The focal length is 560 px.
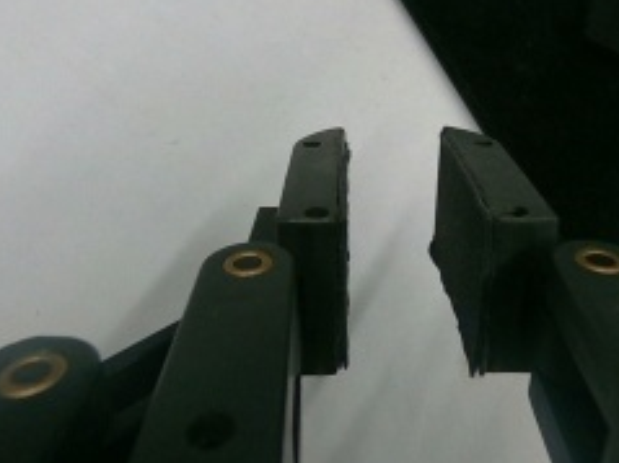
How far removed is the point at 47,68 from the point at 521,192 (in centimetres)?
12.2

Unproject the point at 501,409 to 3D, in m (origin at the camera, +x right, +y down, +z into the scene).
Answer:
(0.043, 0.040, 0.125)

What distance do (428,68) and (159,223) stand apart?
0.087 metres

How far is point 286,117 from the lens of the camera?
0.148 m

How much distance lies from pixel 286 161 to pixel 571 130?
0.082 m

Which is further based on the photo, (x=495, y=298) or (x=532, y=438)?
(x=532, y=438)

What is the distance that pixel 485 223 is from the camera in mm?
81

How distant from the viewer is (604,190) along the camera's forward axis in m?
0.148

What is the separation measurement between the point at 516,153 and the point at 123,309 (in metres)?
0.106

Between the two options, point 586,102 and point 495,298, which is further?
point 586,102

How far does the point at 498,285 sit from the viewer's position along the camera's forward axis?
0.082 meters

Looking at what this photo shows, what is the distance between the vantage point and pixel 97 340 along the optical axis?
0.404ft

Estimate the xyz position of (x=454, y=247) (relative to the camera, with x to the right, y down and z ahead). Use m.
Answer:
(0.026, 0.003, 0.099)

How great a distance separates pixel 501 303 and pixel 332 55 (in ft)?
0.324

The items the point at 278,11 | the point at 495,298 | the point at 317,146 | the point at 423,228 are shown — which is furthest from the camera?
the point at 278,11

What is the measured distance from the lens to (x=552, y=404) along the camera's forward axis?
7.4cm

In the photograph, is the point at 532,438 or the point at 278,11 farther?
the point at 278,11

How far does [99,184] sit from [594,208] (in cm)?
12.6

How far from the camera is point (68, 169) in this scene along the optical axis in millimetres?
137

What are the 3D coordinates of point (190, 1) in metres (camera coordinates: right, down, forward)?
(-0.034, -0.065, 0.159)

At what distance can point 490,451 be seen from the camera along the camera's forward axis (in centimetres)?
12.2

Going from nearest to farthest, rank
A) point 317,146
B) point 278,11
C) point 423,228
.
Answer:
point 317,146 < point 423,228 < point 278,11

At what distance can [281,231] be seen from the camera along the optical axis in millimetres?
84
